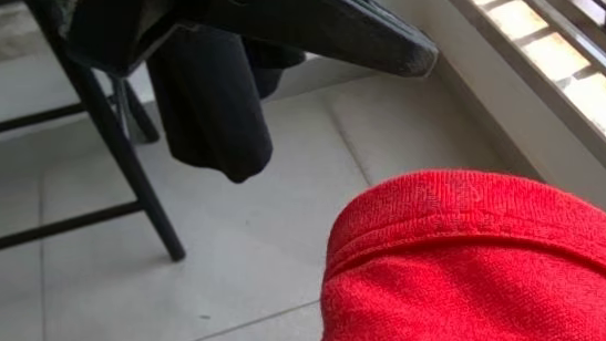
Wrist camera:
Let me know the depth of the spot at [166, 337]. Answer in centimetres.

118.6

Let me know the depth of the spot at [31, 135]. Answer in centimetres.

162.8

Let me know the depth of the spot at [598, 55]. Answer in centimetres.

103.2

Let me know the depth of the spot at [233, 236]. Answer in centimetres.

134.8

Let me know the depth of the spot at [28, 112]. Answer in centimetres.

156.2

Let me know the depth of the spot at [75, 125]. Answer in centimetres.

165.5

